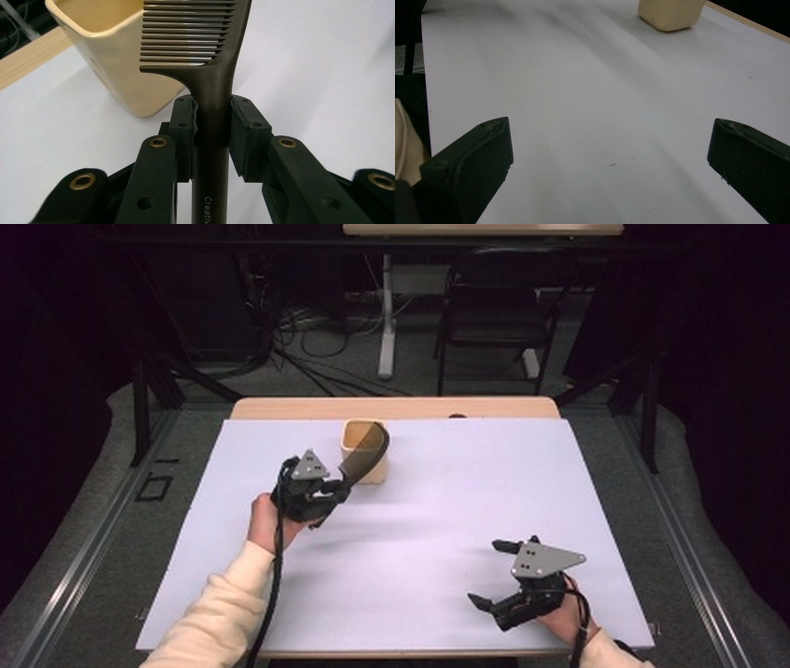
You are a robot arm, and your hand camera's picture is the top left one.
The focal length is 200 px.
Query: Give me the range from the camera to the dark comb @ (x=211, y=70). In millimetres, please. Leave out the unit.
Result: 95
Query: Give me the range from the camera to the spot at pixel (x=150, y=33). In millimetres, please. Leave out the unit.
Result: 96
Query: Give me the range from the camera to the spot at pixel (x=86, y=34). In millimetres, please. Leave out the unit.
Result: 124
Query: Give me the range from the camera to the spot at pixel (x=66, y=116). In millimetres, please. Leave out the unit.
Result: 226
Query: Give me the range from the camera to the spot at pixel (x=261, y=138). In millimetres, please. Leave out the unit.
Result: 78
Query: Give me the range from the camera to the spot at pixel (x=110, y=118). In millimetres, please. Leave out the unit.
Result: 220
